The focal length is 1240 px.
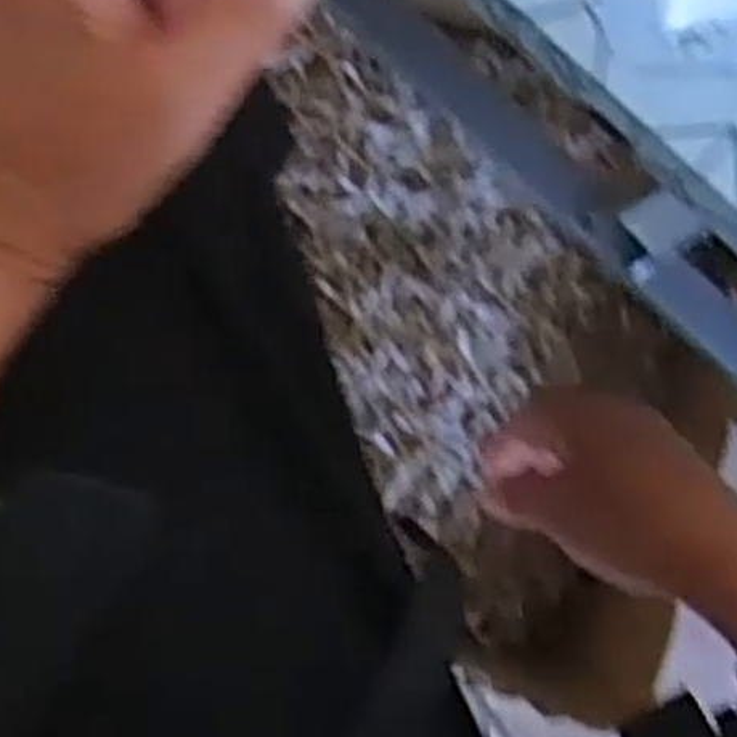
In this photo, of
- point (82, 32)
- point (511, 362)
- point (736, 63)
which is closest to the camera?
point (82, 32)

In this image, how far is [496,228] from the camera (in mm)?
796

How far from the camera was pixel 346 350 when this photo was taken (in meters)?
0.76

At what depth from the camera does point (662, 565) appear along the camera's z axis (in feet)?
1.49

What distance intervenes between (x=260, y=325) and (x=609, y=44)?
14.4 centimetres

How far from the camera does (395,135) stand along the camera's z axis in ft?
2.63

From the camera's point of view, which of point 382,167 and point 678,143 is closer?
point 678,143

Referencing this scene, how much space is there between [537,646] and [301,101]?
0.38 m

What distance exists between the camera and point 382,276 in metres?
0.78

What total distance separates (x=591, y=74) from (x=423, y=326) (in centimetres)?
38.3

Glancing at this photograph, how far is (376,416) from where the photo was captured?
29.74 inches

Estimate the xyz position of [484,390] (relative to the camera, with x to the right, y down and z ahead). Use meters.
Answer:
(0.068, 0.012, 0.769)

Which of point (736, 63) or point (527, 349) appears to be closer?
point (736, 63)

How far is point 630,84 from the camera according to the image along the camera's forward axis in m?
0.39

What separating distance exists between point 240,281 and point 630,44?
14.8 centimetres

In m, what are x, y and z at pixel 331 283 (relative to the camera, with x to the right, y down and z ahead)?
(-0.023, -0.053, 0.773)

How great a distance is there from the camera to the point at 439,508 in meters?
0.77

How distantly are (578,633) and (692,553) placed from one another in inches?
15.42

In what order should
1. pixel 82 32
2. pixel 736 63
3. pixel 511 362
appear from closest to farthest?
pixel 82 32 → pixel 736 63 → pixel 511 362

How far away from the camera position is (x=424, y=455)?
2.500ft

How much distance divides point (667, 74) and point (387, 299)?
1.286 ft

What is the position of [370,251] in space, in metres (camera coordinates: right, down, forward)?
(0.001, -0.075, 0.790)
